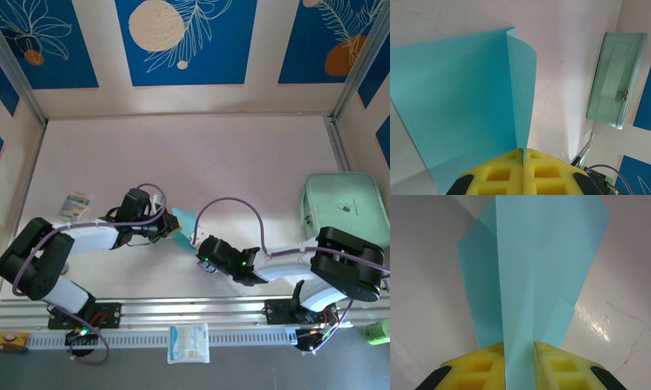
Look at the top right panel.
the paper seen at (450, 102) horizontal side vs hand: Left
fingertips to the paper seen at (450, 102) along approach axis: 0.021 meters
